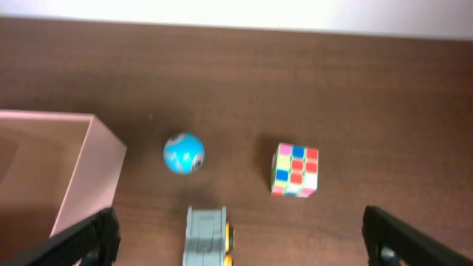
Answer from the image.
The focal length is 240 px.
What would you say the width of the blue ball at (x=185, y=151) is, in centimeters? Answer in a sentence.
The width across the blue ball at (x=185, y=151) works out to 5.7 centimeters.
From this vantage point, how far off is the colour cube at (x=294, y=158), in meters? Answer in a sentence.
In this image, the depth of the colour cube at (x=294, y=158) is roughly 0.329 meters.
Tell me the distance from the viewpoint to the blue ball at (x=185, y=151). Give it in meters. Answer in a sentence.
The blue ball at (x=185, y=151) appears at a camera distance of 0.336 meters.
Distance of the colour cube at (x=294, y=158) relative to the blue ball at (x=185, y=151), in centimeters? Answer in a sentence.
The segment joining the blue ball at (x=185, y=151) and the colour cube at (x=294, y=158) has a length of 15.2 centimeters.
